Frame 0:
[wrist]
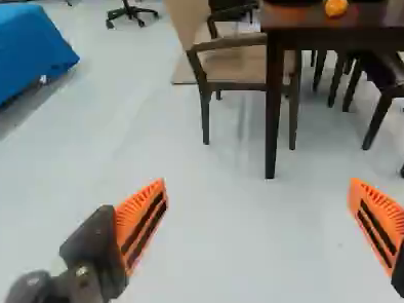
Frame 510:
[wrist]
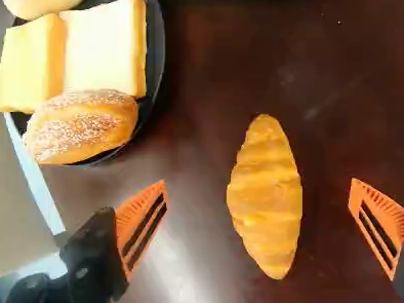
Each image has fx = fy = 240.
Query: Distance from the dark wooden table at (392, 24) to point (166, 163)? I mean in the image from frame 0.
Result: distance from point (166, 163) to the dark wooden table at (392, 24) is roughly 3.6ft
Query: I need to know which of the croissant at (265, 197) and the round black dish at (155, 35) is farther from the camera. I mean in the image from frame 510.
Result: Between the croissant at (265, 197) and the round black dish at (155, 35), the object deeper in the scene is the round black dish.
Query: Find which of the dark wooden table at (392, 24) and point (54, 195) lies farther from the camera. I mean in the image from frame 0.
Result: Comparing the dark wooden table at (392, 24) with point (54, 195), the object at greater depth is point (54, 195).
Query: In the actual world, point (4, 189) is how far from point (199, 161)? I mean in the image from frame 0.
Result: The actual distance between point (4, 189) and point (199, 161) is close to 3.0ft.
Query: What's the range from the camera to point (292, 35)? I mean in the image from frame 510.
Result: Point (292, 35) sits 0.7ft from the camera.
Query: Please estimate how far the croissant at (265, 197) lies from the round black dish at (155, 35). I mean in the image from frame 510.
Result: Measured in 3D, the distance from the croissant at (265, 197) to the round black dish at (155, 35) is 0.7ft.
